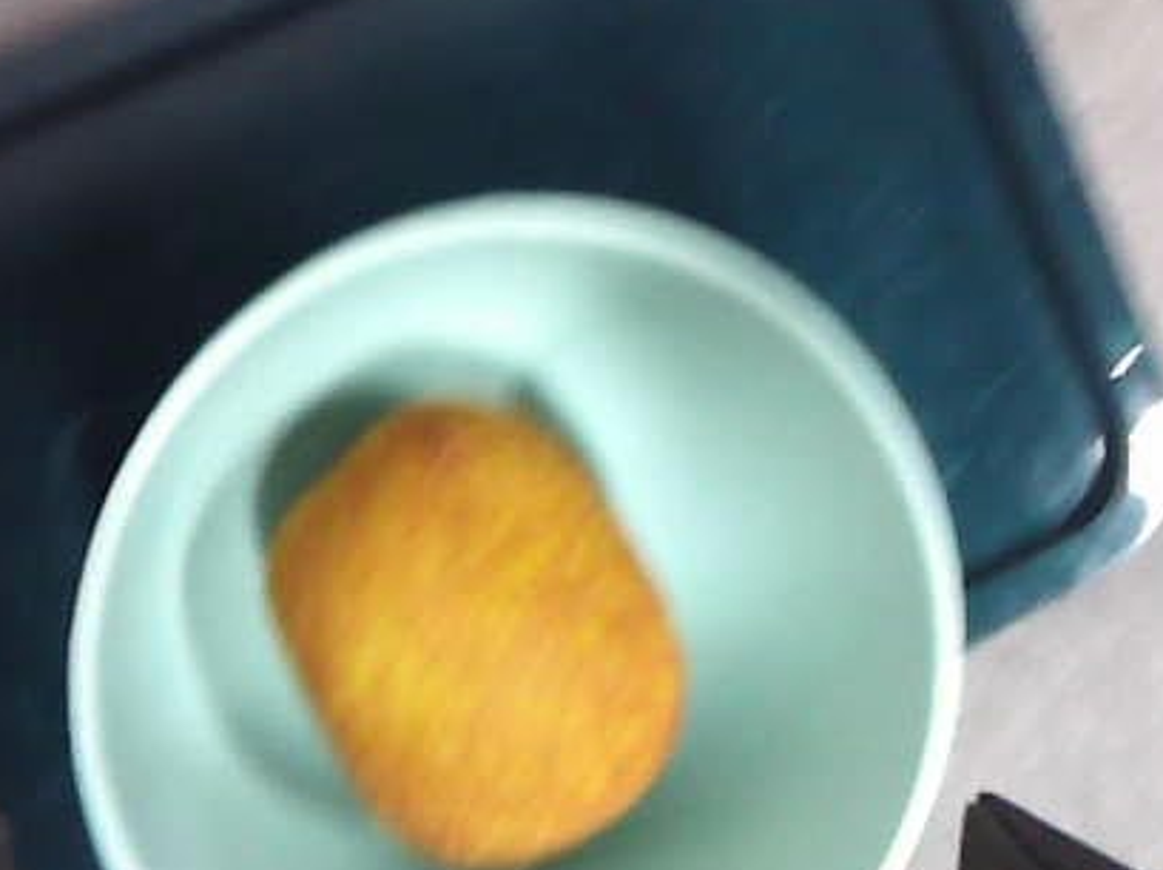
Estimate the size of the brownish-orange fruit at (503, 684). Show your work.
True size ≈ 6.9 cm
Edge pixels: (367, 432), (586, 838)
Apparent size = sqrt((586 - 367)^2 + (838 - 432)^2) = 461 px
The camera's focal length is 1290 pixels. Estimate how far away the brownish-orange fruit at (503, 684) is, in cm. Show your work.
Depth = focal length * true size / apparent size = 1290 * 6.9 / 461 = 19.3 cm
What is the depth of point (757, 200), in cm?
23.4
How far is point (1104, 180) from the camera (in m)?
0.25
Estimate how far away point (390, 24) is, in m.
0.22
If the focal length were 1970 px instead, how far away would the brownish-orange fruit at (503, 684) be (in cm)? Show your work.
Depth = focal length * true size / apparent size = 1970 * 6.9 / 461 = 29.5 cm
